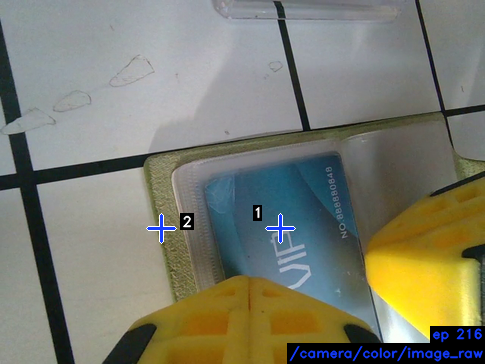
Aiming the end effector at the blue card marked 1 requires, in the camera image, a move up.
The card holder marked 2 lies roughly 34 millimeters from the fingertips.
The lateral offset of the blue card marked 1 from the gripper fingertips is 12 millimeters to the right.
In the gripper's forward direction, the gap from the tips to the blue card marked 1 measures 16 millimeters.
